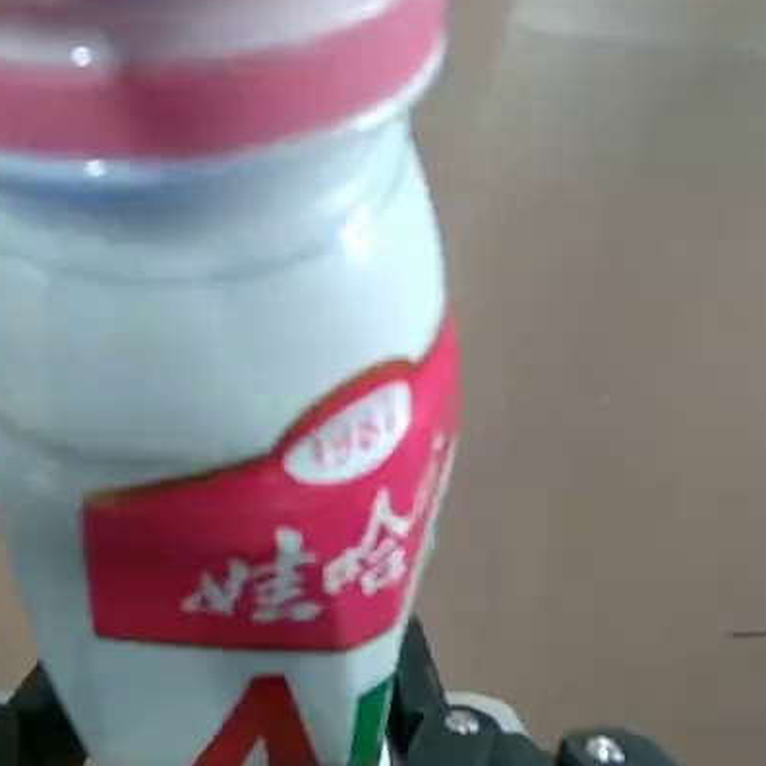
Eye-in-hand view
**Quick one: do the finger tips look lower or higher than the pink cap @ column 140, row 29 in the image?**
lower

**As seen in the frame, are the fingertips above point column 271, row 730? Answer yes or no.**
yes

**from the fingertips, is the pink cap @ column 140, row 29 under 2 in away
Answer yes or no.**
no

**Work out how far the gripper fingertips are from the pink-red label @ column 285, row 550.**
about 9.8 cm

